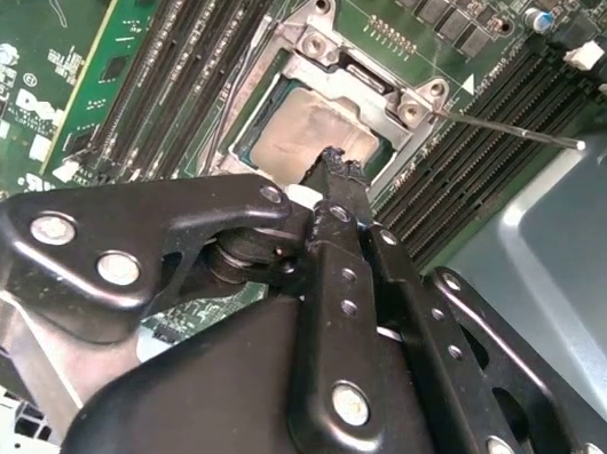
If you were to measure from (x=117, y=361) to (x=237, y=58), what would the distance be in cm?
13.5

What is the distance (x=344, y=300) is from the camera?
8.4 cm

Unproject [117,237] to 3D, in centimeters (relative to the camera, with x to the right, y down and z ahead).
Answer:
(-3.1, 0.2, 7.4)

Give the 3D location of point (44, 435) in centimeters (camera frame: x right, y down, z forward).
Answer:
(-11.7, 9.4, 20.6)

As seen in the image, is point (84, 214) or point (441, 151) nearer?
point (84, 214)

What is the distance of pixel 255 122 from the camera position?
0.607ft

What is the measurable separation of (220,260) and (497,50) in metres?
0.136

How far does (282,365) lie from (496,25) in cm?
15.4

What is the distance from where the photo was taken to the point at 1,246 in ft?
0.211

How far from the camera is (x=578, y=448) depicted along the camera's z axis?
0.081 m

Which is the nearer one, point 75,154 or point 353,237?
point 353,237

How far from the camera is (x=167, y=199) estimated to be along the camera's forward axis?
0.297 ft

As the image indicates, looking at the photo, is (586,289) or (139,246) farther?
(586,289)

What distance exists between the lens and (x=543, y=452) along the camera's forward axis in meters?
0.087

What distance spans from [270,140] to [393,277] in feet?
0.321

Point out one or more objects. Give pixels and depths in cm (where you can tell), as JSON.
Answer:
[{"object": "thin locking lever", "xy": [551, 138]}, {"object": "cpu cover", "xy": [368, 79], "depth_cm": 17.4}]

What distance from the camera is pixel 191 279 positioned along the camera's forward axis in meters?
0.103

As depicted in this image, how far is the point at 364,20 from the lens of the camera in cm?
16.5
